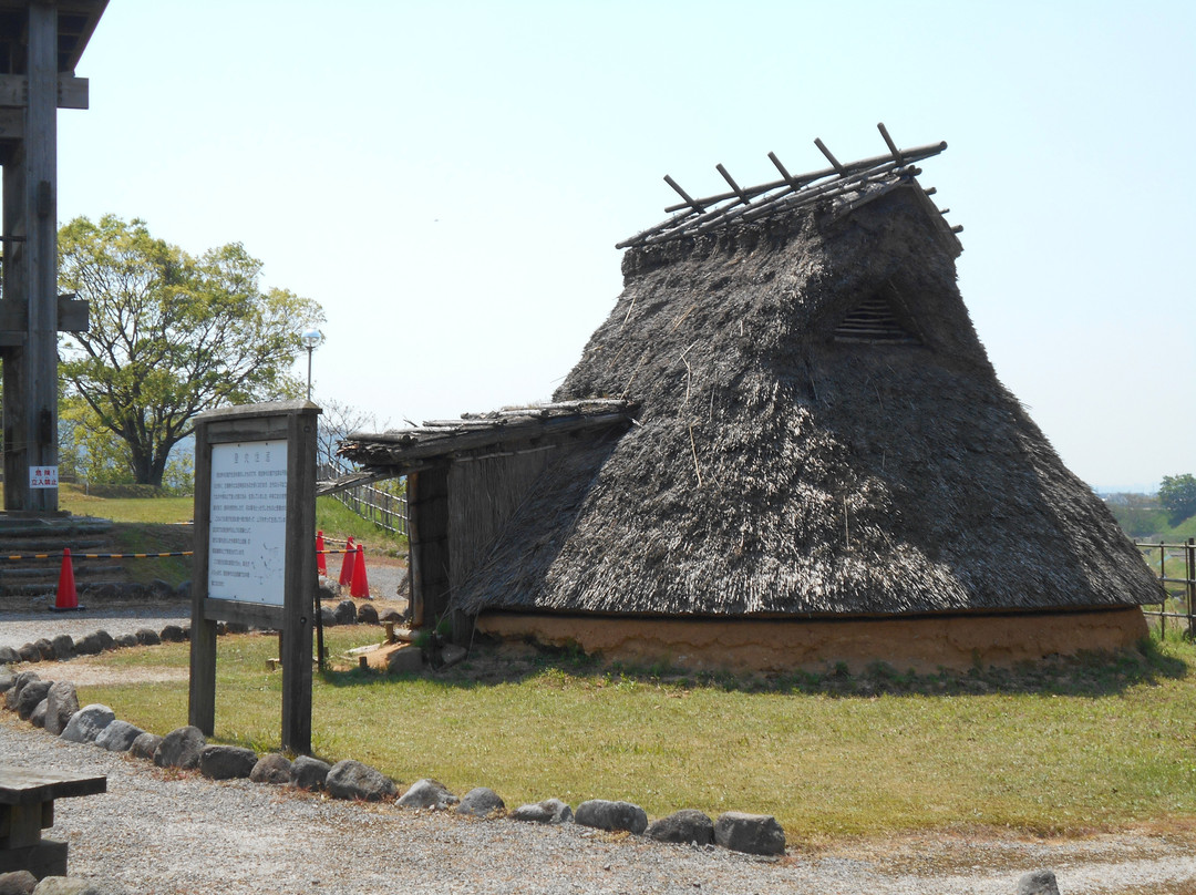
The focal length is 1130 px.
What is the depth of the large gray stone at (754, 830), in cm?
577.7
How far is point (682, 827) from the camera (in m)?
5.895
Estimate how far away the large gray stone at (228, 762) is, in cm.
724.6
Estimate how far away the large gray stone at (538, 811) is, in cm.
623.0
